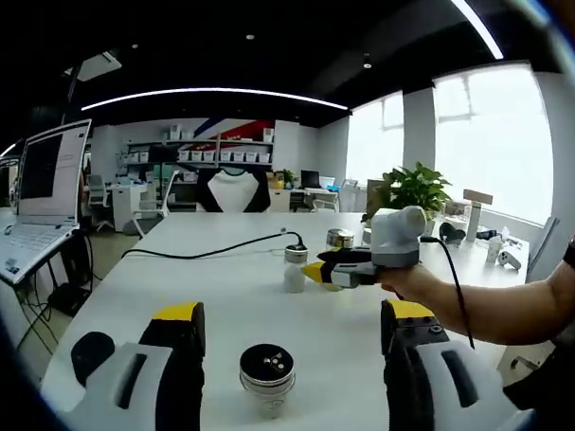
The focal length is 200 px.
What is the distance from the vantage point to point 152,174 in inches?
136.39

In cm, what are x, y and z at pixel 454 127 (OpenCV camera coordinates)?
(213.4, -114.6, 169.7)

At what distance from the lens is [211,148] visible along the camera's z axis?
15.526 feet

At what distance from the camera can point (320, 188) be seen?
3.510m

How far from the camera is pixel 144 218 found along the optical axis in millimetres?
1616

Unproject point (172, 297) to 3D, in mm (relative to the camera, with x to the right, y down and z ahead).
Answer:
(-217, 154, 308)

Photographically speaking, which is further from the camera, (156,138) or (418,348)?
(156,138)

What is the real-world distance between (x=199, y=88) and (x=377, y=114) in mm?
3335

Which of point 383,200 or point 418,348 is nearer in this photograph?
point 418,348

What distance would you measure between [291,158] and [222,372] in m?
5.352

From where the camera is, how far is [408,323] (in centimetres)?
7.4

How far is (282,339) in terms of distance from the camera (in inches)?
9.83

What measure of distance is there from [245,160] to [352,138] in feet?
8.689

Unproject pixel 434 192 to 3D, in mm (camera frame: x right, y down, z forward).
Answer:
(691, -109, 750)

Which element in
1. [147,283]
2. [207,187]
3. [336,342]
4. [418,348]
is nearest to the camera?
[418,348]

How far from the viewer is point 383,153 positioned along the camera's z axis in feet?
10.308

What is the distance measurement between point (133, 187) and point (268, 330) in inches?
130.47

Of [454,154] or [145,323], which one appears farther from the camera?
[454,154]

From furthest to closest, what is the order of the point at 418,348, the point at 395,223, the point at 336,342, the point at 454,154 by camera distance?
the point at 454,154 > the point at 336,342 > the point at 395,223 > the point at 418,348

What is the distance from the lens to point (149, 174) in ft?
11.467

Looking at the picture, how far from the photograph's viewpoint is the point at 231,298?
0.340m

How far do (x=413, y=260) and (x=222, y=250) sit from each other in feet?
1.498

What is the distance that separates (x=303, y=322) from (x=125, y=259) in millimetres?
487
